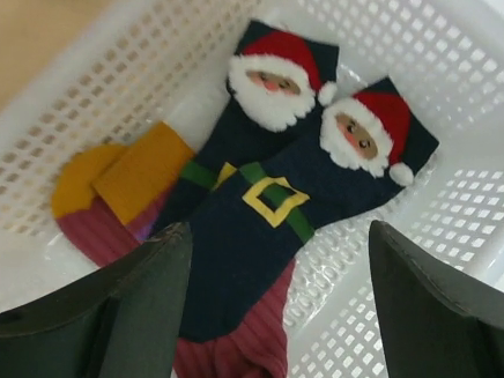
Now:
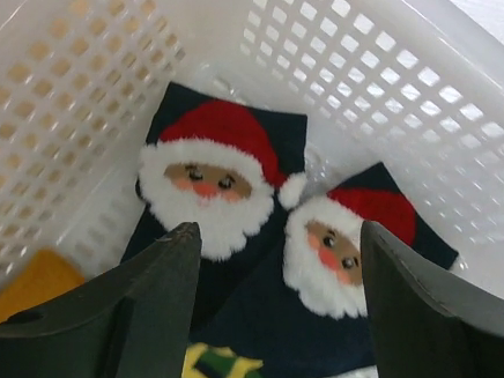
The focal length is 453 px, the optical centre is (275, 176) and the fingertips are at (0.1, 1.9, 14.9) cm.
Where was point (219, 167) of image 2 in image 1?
[279, 75]
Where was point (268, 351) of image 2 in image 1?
[310, 186]
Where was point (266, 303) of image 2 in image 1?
[308, 156]
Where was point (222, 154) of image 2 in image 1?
[282, 67]
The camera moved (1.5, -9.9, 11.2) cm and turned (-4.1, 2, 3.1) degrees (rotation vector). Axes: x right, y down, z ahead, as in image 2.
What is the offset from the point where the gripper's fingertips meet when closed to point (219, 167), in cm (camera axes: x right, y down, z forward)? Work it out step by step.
Match in image 1: (279, 75)
Lens distortion: small
Corrected for the turn = (279, 75) rotated by (4.1, -2, -3.1) degrees = (257, 41)
Shift in y = 41 − 167 = -126 px
Pixels from centre = 41 − 176 = -135 px
Depth = (focal length × move down − pixels from centre × move ahead) ÷ shift = (453 × (-9.9) − (-135) × 11.2) ÷ (-126) = (-4484.7 − (-1512)) ÷ (-126) = -2972.7 ÷ (-126) = 23.6 cm
Right of the camera = (x − centre x) × depth ÷ focal length = (219 − 275) × 23.6 ÷ 453 = -2.9 cm
Down from the camera = (y − centre y) × depth ÷ focal length = (167 − 176) × 23.6 ÷ 453 = -0.5 cm
From the fingertips = (right, down, depth) − fingertips = (-2.9, -0.5, 23.6) − (0.1, 1.9, 14.9) = (-3.0, -2.4, 8.7) cm
If I closed now, would that point be between the fingertips? no
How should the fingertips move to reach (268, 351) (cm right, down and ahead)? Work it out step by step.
Match in image 1: (310, 186)
Lens distortion: small
Corrected for the turn = (310, 186) rotated by (4.1, -2, -3.1) degrees = (294, 152)
Shift in y = 152 − 351 = -199 px
Pixels from centre = 152 − 176 = -24 px
Depth = (focal length × move down − pixels from centre × move ahead) ÷ shift = (453 × (-9.9) − (-24) × 11.2) ÷ (-199) = (-4484.7 − (-268.8)) ÷ (-199) = -4215.9 ÷ (-199) = 21.2 cm
Right of the camera = (x − centre x) × depth ÷ focal length = (268 − 275) × 21.2 ÷ 453 = -0.3 cm
Down from the camera = (y − centre y) × depth ÷ focal length = (351 − 176) × 21.2 ÷ 453 = 8.2 cm
From the fingertips = (right, down, depth) − fingertips = (-0.3, 8.2, 21.2) − (0.1, 1.9, 14.9) = (-0.4, 6.3, 6.3) cm
If I closed now, would that point be between the fingertips? no
